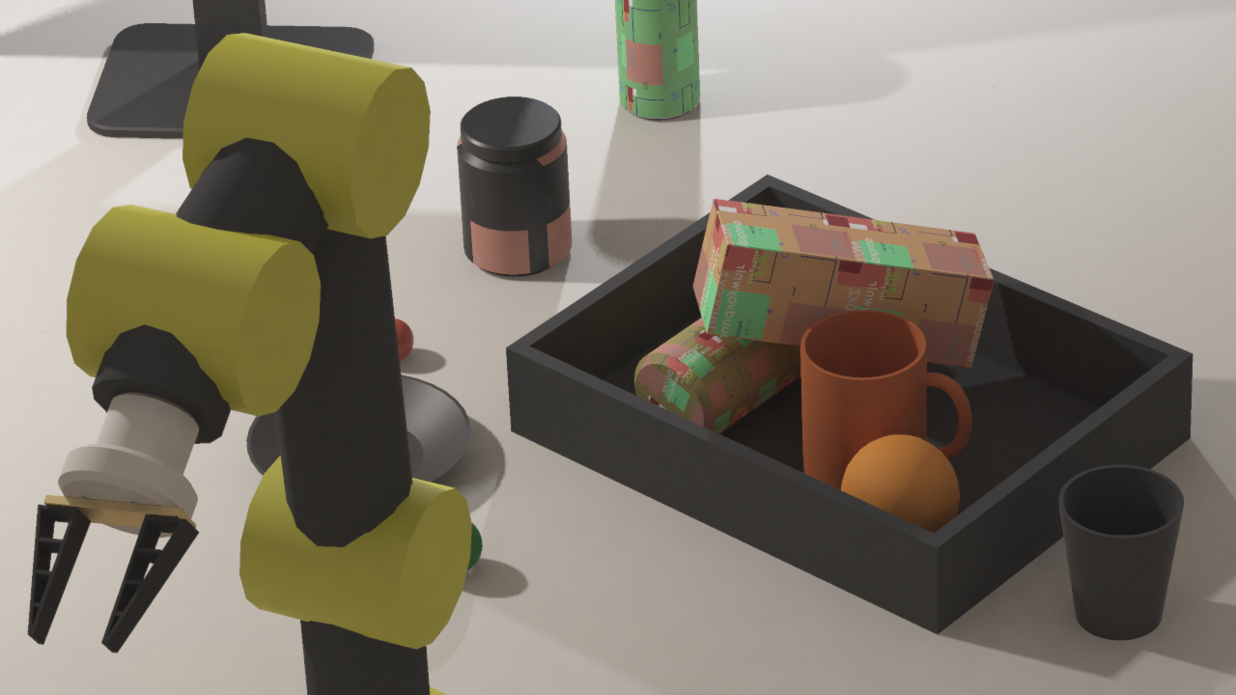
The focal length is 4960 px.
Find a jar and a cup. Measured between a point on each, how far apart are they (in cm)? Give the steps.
Jar: pixel (514, 186), depth ≈ 379.4 cm
Cup: pixel (1120, 547), depth ≈ 337.8 cm
Difference in the image plane ≈ 49.5 cm
Depth difference = 379.4 − 337.8 = 41.6 cm
Straight-line distance = √(difference in the image plane² + depth difference²) = √(49.5² + 41.6²) = 64.7 cm
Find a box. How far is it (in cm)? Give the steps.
Position in the image: (838, 271)
Opposite edges: (698, 264), (987, 303)
Apparent span = √((987 − 698)² + (303 − 264)²) = 292 px
True span ≈ 21.2 cm
Distance = focal length × true span ÷ apparent span = 4960 × 21.2 ÷ 292 = 360.1 cm
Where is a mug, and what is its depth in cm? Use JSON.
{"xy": [866, 389], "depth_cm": 352.0}
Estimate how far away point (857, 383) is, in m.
3.52
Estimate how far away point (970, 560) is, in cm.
345.0
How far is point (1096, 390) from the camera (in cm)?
365.9
